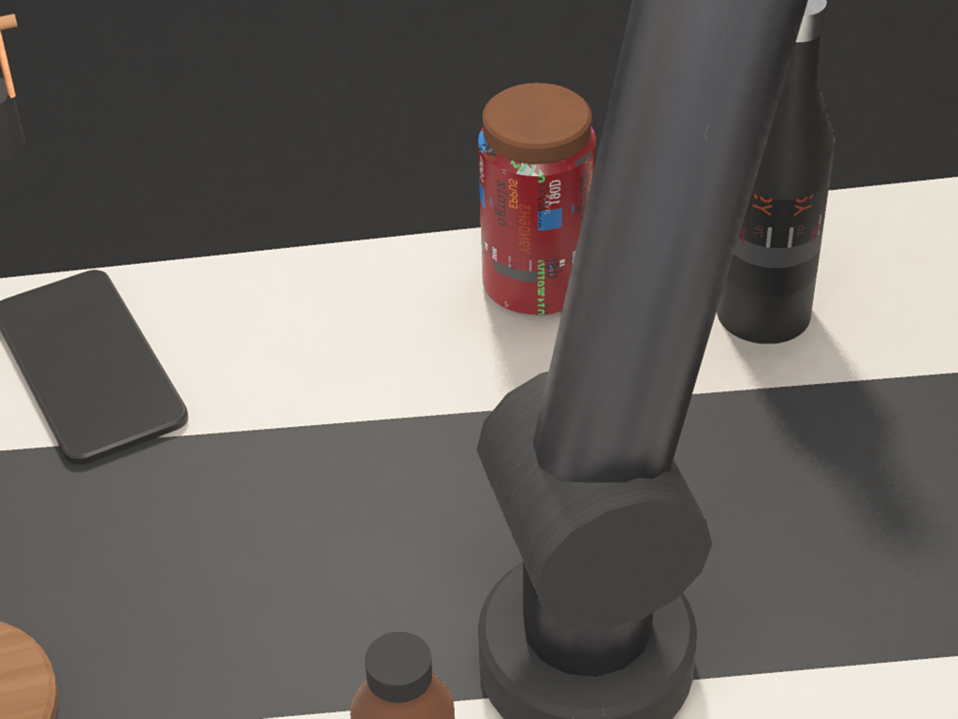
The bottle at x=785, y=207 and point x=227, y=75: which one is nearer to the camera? The bottle at x=785, y=207
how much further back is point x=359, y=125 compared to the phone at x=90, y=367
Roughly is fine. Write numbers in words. One thousand five hundred ninety-five millimetres
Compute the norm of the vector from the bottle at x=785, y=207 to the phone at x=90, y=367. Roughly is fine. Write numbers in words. Four hundred thirty-four millimetres
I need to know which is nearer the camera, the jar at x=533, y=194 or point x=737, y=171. Point x=737, y=171
